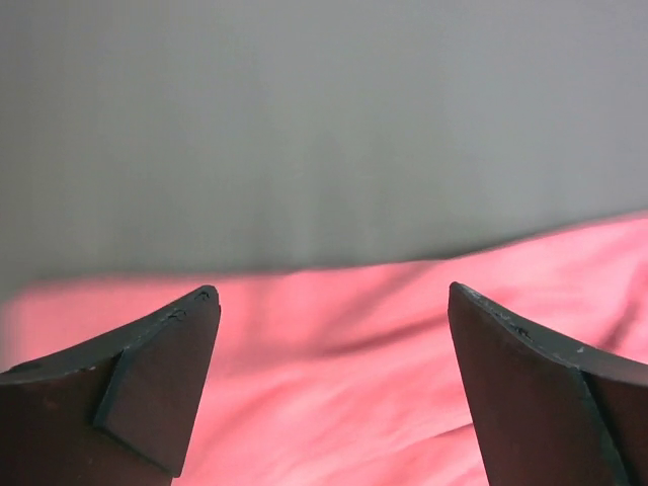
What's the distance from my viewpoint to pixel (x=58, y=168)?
The depth is 9 inches.
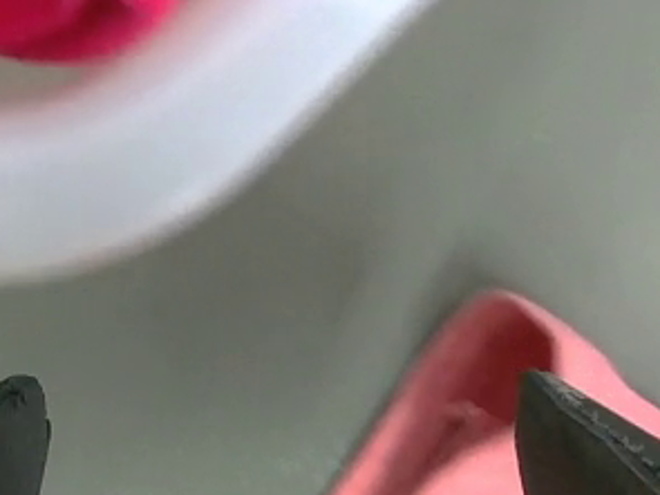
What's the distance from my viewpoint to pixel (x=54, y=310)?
The depth is 7 inches.
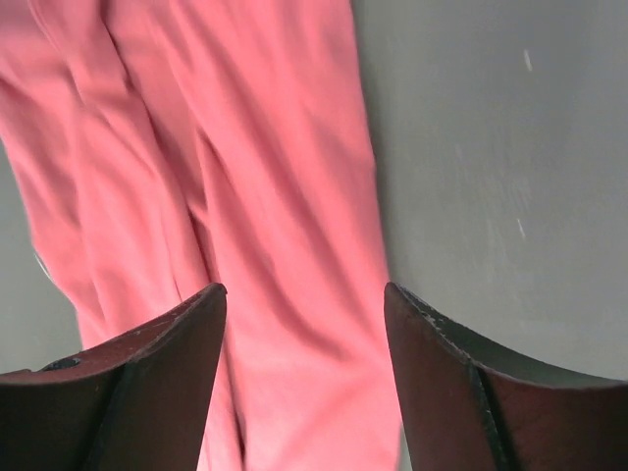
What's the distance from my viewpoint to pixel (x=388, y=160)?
The depth is 8 inches.
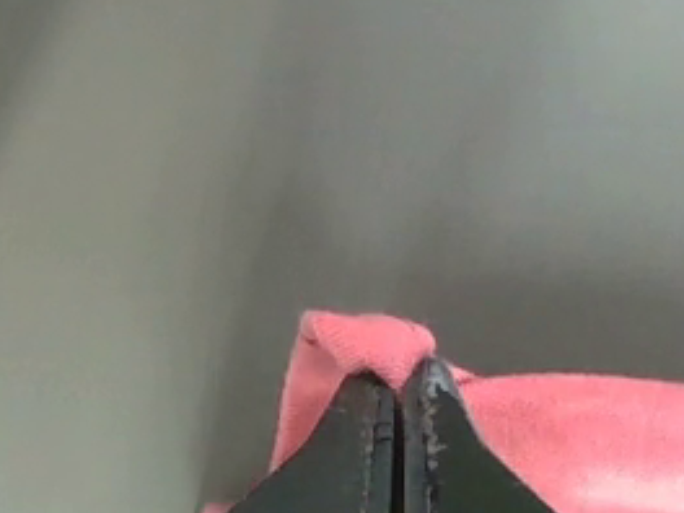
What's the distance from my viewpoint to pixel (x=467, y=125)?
The depth is 7 inches.
